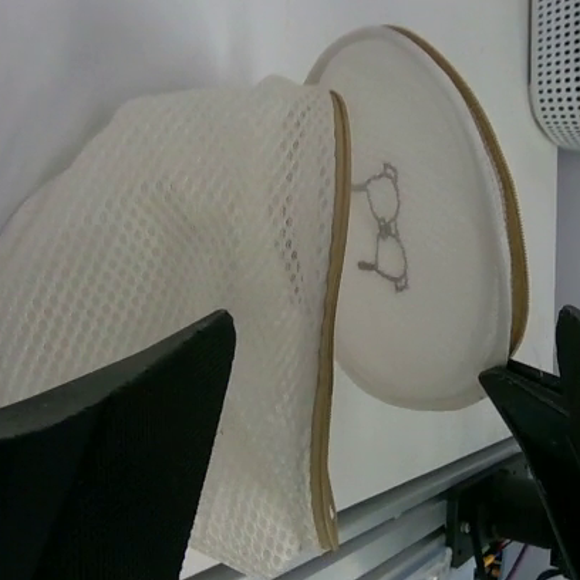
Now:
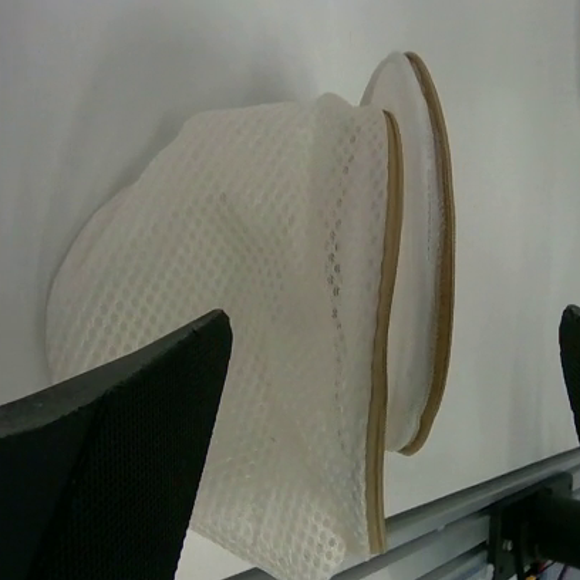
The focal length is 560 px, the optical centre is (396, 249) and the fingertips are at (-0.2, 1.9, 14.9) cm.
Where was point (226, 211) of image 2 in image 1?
[163, 199]
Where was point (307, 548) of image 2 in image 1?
[257, 540]
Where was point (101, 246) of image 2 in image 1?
[31, 238]
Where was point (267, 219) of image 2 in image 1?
[207, 207]
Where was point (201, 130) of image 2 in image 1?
[135, 115]
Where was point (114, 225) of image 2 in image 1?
[44, 215]
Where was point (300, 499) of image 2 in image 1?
[248, 492]
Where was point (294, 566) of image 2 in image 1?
[245, 558]
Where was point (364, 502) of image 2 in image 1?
[309, 493]
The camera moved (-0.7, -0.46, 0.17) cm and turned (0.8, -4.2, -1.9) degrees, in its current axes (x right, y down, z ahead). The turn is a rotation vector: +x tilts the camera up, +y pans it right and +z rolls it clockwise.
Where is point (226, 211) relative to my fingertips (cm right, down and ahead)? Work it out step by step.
Match in image 1: (163, 199)
Lens distortion: small, but the point shifts too little to triangulate reliably
Depth: about 20.1 cm
Right of the camera = (x - centre x) * depth / focal length = (226 - 396) * 20.1 / 560 = -6.1 cm
Down from the camera = (y - centre y) * depth / focal length = (211 - 249) * 20.1 / 560 = -1.4 cm
From the fingertips = (right, down, depth) - fingertips = (-6.1, -1.4, 20.1) - (-0.2, 1.9, 14.9) = (-5.9, -3.3, 5.2) cm
Between the fingers? no
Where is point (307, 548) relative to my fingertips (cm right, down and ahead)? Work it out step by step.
Match in image 1: (257, 540)
Lens distortion: too large to triangulate
Depth: about 20.8 cm
Right of the camera = (x - centre x) * depth / focal length = (307 - 396) * 20.8 / 560 = -3.3 cm
Down from the camera = (y - centre y) * depth / focal length = (548 - 249) * 20.8 / 560 = 11.1 cm
From the fingertips = (right, down, depth) - fingertips = (-3.3, 11.1, 20.8) - (-0.2, 1.9, 14.9) = (-3.1, 9.2, 5.9) cm
Between the fingers? no
